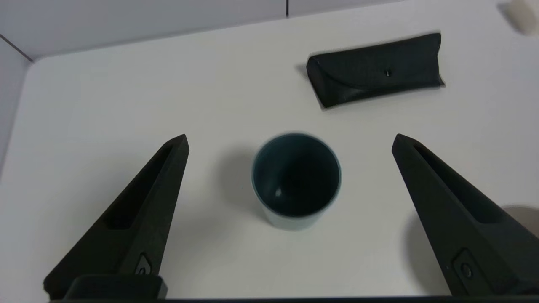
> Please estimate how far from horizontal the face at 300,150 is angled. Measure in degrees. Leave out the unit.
84
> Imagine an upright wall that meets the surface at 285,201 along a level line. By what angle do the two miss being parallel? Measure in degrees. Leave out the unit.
87
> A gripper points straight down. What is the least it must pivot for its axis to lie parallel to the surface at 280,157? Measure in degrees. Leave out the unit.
5
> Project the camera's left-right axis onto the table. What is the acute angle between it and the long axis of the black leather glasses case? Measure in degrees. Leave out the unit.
9
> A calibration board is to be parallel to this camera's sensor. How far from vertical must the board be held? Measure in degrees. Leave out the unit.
66
